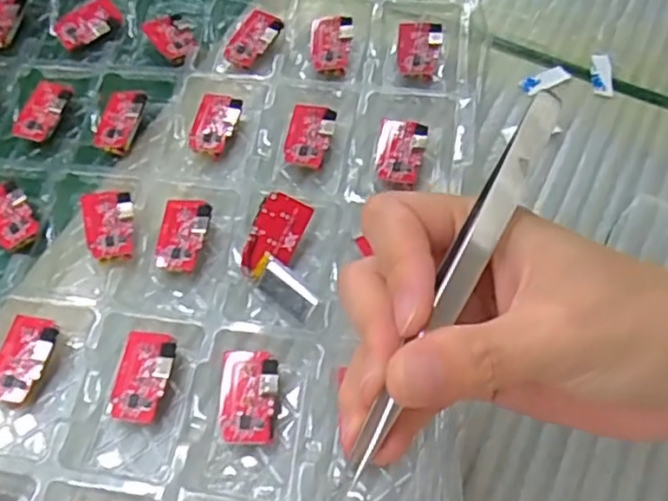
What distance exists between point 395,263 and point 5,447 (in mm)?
172

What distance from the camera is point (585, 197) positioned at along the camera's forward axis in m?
0.317

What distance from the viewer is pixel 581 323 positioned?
0.177 m

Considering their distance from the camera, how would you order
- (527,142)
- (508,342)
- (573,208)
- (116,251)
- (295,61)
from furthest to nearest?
(295,61) > (573,208) > (116,251) > (527,142) > (508,342)

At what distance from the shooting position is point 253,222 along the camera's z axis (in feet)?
0.947

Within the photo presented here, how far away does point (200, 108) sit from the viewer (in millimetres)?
327

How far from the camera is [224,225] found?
0.301 m

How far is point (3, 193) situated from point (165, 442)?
0.469 ft

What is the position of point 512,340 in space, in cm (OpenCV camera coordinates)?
(4.5, 2.3, 17.3)

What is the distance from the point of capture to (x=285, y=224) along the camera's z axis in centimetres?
28.8

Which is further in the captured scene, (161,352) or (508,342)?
(161,352)

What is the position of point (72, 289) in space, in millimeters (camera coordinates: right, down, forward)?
(-112, 16, 278)

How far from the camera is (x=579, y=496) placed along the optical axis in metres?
0.246

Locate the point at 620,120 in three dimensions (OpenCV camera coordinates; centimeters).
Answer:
(14.2, -6.5, 34.6)

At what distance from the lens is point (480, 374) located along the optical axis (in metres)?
0.168

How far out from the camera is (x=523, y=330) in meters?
0.176

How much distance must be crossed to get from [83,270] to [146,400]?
69 millimetres

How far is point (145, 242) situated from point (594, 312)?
7.35 inches

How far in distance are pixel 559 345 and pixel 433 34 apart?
0.219m

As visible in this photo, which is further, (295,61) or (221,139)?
(295,61)

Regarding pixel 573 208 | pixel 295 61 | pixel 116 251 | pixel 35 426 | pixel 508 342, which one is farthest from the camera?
pixel 295 61

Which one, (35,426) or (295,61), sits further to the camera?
(295,61)

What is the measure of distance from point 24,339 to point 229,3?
0.711 ft
